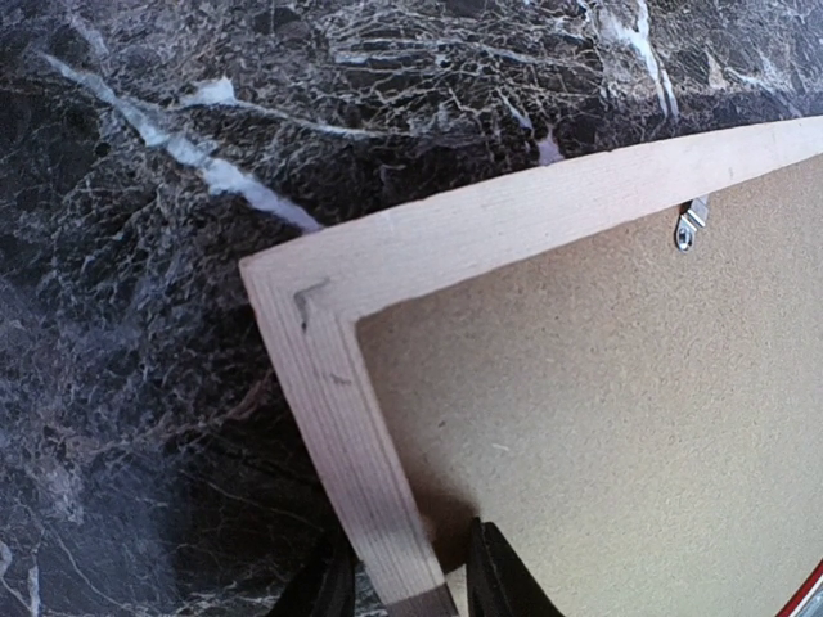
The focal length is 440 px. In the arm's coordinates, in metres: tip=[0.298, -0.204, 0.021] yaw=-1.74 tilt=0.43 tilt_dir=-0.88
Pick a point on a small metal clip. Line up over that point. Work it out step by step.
Small metal clip: at (696, 215)
Where the gripper would land: (410, 543)
Gap right in the picture ≈ 0.087 m
Gap up in the picture ≈ 0.078 m
Picture right, in the arm's axes = (cos(yaw), sin(yaw)) = (cos(-1.74), sin(-1.74)) = (-0.168, -0.986)
Picture up, in the arm's axes = (-sin(yaw), cos(yaw)) = (0.986, -0.168)
Move = gap right · picture right + gap up · picture up = 0.087 · (-0.168, -0.986) + 0.078 · (0.986, -0.168) = (0.062, -0.099) m
New position = tip + move = (0.298, -0.204) + (0.062, -0.099) = (0.360, -0.303) m
Distance to move = √(0.062² + (-0.099)²) = 0.117 m
Lined up before moving (within 0.02 m)? 0.117 ≥ 0.02, so no
